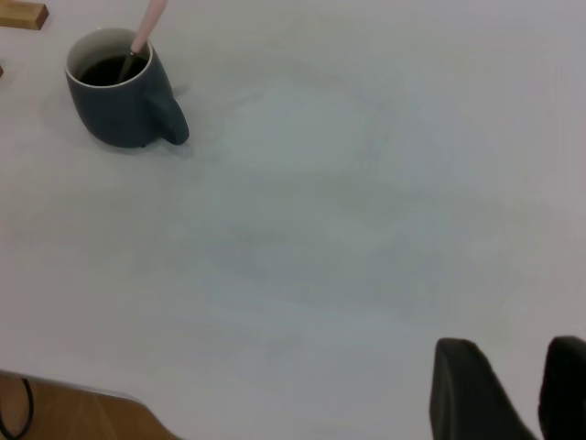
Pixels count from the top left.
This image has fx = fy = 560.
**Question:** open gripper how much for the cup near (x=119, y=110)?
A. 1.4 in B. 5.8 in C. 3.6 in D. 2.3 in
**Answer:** C.

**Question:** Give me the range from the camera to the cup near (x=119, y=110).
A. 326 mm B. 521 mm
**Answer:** B.

